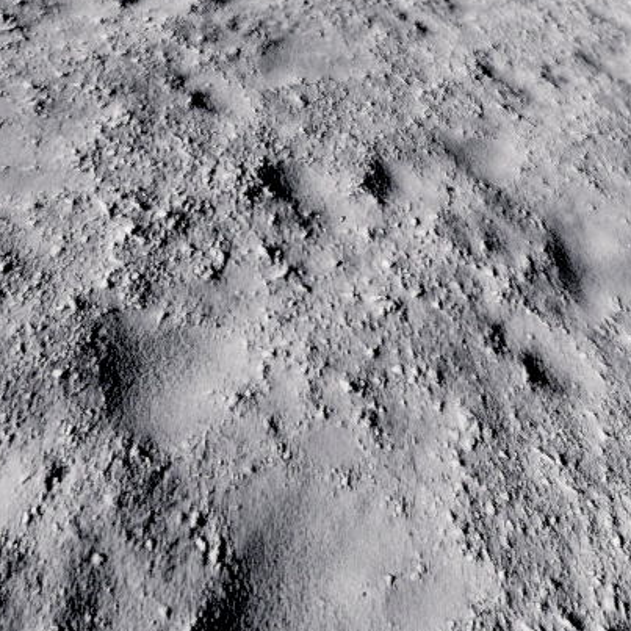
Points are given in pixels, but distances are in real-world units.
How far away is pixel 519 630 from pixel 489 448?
103cm

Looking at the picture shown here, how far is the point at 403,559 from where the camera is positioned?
3.00m

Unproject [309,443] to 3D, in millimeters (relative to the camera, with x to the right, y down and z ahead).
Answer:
(-33, 801, 3260)

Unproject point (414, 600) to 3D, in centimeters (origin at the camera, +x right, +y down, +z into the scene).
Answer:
(56, 157, 290)

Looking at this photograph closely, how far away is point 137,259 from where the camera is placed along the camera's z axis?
3.81 meters

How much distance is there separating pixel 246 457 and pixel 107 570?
2.91 ft

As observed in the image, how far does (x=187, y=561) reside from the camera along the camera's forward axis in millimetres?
2790

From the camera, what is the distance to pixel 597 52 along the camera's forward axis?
25.4 feet

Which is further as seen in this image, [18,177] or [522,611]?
[18,177]

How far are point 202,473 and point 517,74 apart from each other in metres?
6.77

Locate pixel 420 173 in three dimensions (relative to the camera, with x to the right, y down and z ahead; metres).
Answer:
(1.10, -1.50, 5.08)

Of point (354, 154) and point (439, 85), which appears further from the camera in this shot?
point (439, 85)

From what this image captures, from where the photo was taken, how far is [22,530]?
8.95 feet

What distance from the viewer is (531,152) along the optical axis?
565 centimetres

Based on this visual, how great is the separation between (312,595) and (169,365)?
1.61m

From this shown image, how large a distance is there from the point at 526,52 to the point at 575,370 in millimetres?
5707

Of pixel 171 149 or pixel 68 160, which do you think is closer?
pixel 68 160

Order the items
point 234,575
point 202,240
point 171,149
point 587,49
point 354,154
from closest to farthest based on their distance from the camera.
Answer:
point 234,575 → point 202,240 → point 171,149 → point 354,154 → point 587,49

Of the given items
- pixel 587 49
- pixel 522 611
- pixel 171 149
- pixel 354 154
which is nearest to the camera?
pixel 522 611

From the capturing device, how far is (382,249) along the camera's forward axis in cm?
433

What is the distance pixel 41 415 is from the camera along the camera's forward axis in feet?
10.0

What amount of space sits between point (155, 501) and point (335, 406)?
1.23 metres

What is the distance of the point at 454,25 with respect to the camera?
24.5ft
